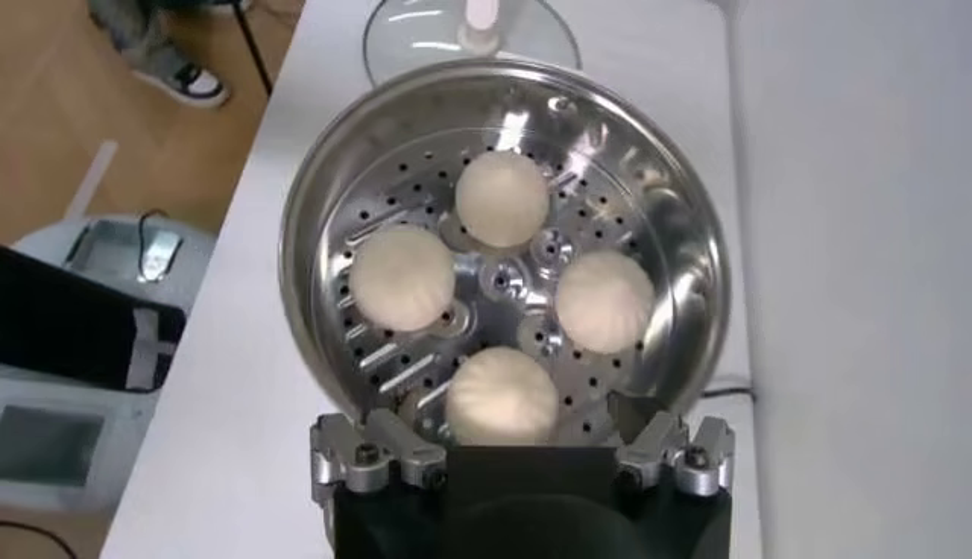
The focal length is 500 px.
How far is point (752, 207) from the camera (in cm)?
62.9
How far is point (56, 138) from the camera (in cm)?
131.3
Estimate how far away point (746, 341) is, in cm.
56.7
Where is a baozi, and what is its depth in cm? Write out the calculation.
Pixel: (501, 198)
Endpoints: (454, 198), (550, 198)
Apparent size = 550 − 454 = 96 px
Actual size ≈ 7.4 cm
Depth = focal length × actual size / apparent size = 500 × 7.4 / 96 = 38.5 cm
